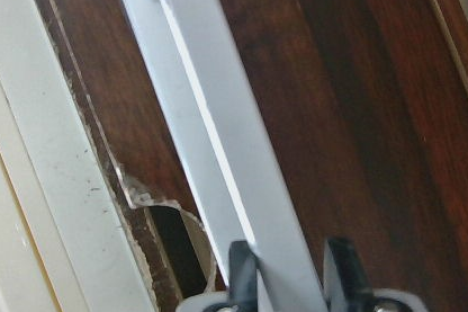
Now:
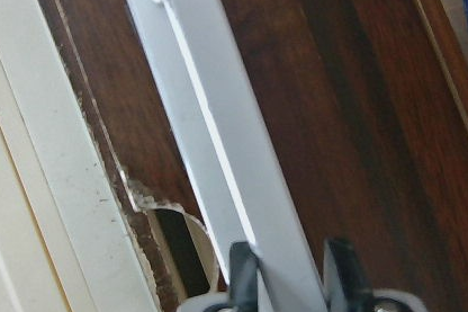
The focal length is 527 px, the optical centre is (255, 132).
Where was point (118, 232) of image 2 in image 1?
[111, 223]
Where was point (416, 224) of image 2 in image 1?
[425, 214]
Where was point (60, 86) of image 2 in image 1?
[48, 66]
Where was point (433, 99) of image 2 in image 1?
[442, 83]
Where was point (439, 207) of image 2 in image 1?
[448, 196]
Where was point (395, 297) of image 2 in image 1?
on the gripper
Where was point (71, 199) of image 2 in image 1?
[60, 188]
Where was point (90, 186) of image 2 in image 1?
[81, 173]
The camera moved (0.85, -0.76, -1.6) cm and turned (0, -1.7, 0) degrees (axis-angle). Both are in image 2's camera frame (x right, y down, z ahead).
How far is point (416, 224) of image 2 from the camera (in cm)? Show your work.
In image 1: (425, 214)
Lens distortion: small
With the camera's turn undone = (425, 214) rotated by (0, 1.7, 0) degrees = (442, 215)
Disparity in x = 442 - 416 = 26 px
Pixels from centre = 442 - 255 = 187 px
Depth = (focal length · move right - pixels from centre · move ahead) / disparity = (527 · 0.85 - 187 · (-1.6)) / 26 = (447.95 - (-299.2)) / 26 = 747.15 / 26 = 28.7 cm
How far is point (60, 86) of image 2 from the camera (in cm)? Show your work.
In image 1: (48, 66)
Lens distortion: small
With the camera's turn undone = (48, 66) rotated by (0, 1.7, 0) degrees = (66, 67)
Disparity in y = 67 - 86 = -19 px
Pixels from centre = 67 - 132 = -65 px
Depth = (focal length · move down - pixels from centre · move ahead) / disparity = (527 · (-0.76) - (-65) · (-1.6)) / (-19) = (-400.52 - 104) / (-19) = -504.52 / (-19) = 26.6 cm
